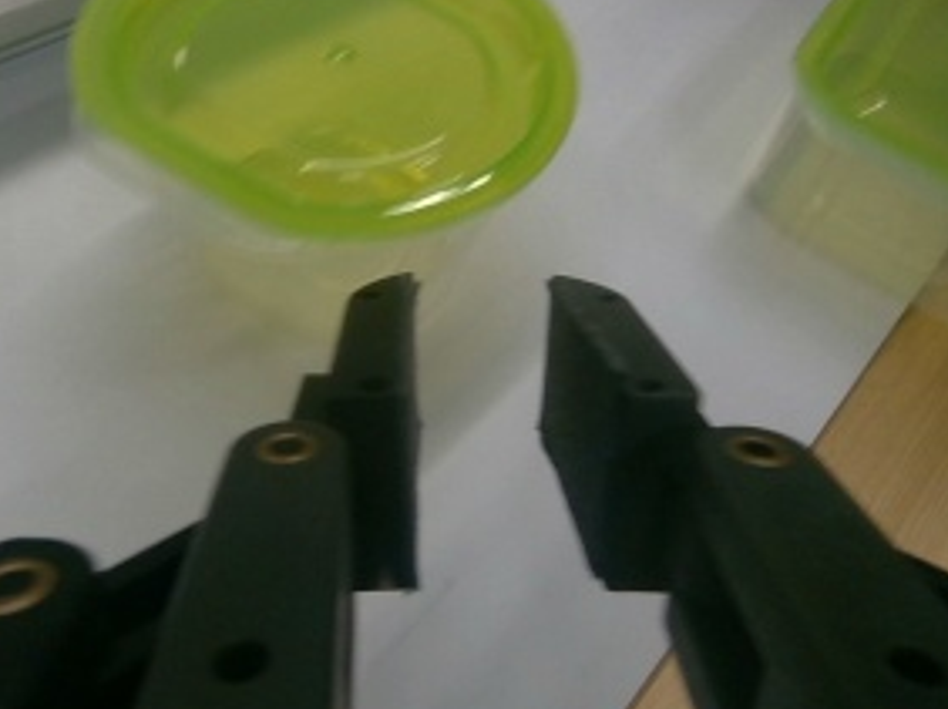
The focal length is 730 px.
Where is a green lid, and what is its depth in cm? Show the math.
Position in the image: (341, 82)
Endpoints: (75, 95), (573, 95)
Apparent size = 573 − 75 = 498 px
Real size ≈ 10.2 cm
Depth = focal length × real size / apparent size = 730 × 10.2 / 498 = 15.0 cm
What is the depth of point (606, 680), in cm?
15.9
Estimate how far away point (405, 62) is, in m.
0.165
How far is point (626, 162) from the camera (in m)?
0.247
